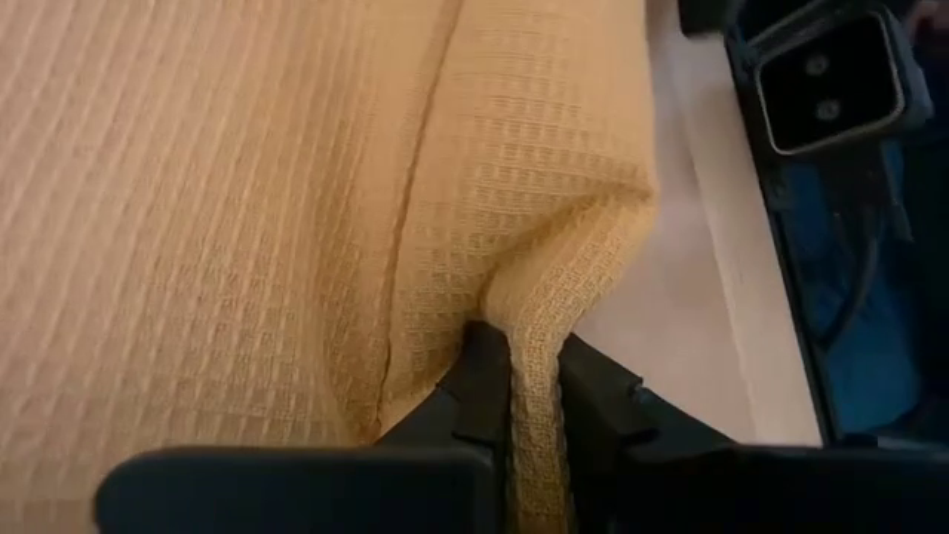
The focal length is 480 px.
State the lateral offset of the waffle cloth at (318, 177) with respect to the gripper tips. -> 4.8cm to the left.
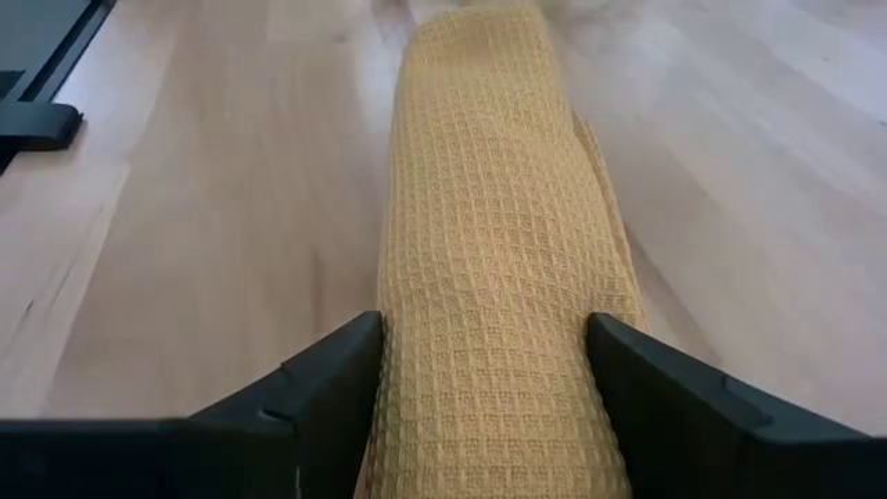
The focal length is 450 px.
State the lateral offset of the waffle cloth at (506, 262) with respect to the gripper tips. -> 0.4cm to the right.
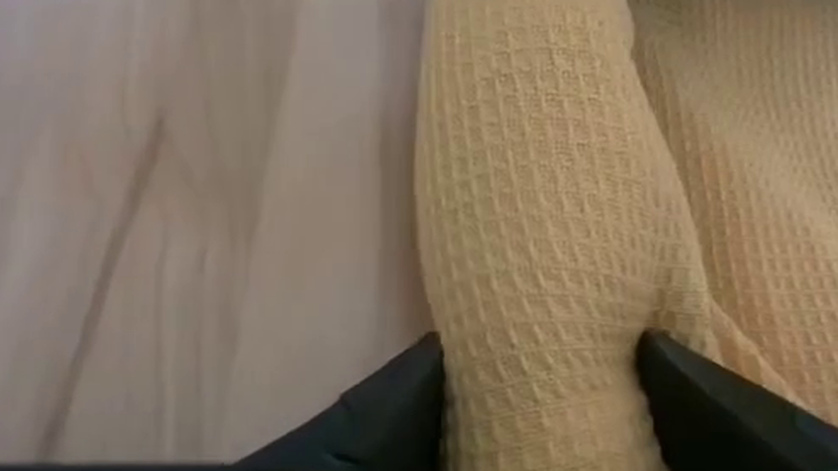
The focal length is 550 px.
State the lateral offset of the waffle cloth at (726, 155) with respect to the gripper tips. -> 4.9cm to the right.
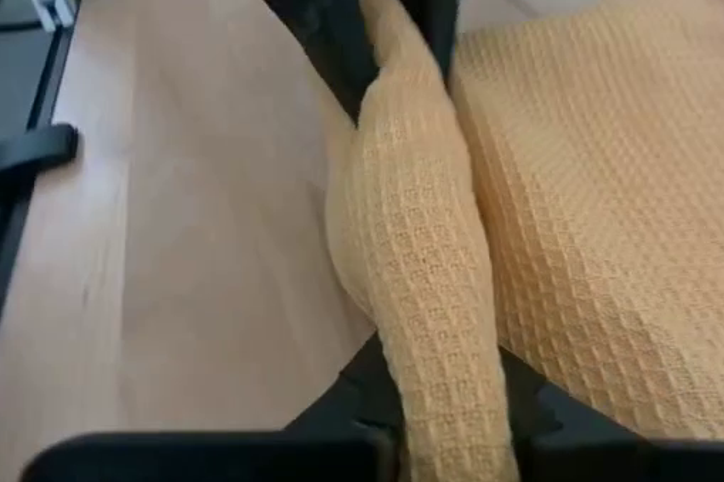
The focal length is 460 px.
State the lateral offset of the waffle cloth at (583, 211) with respect to the gripper tips. -> 4.1cm to the right.
